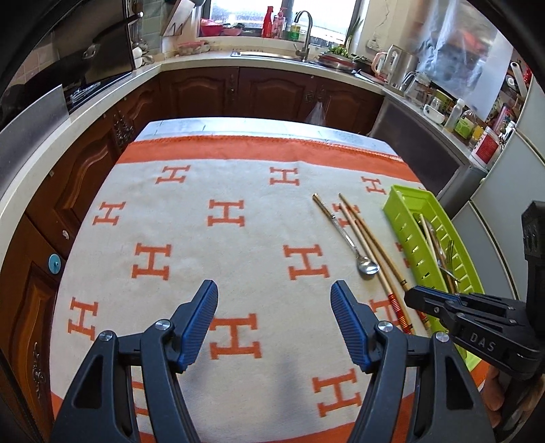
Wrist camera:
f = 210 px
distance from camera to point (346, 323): 9.0 cm
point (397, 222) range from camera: 27.8 cm
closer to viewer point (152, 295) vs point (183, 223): Point (152, 295)
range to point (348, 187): 33.1 cm
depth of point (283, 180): 31.3 cm
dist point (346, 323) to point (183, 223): 21.2 cm
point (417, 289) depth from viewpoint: 14.8 cm
